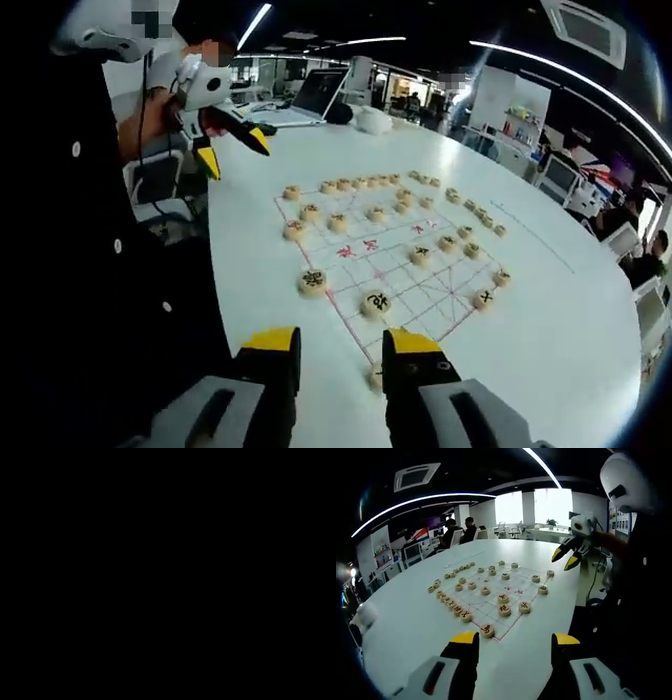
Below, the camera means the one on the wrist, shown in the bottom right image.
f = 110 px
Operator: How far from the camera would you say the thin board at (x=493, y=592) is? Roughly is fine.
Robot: approximately 294 mm
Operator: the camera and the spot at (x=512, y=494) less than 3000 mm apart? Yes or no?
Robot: no
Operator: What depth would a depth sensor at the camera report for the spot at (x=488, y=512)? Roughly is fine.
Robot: approximately 4910 mm
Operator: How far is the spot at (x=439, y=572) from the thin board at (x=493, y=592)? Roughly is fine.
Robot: approximately 350 mm
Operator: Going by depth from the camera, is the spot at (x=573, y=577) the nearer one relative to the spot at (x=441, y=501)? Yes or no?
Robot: yes
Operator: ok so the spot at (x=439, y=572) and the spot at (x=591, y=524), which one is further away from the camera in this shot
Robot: the spot at (x=439, y=572)
